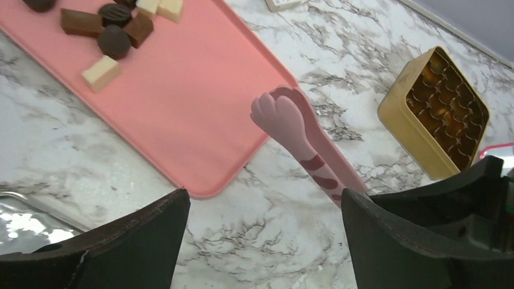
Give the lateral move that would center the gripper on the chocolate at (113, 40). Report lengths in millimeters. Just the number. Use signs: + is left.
165

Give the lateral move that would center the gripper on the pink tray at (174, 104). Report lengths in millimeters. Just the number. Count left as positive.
113

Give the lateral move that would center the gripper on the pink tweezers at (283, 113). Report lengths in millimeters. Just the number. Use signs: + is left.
-12

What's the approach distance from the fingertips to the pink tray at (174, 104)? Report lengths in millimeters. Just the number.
182

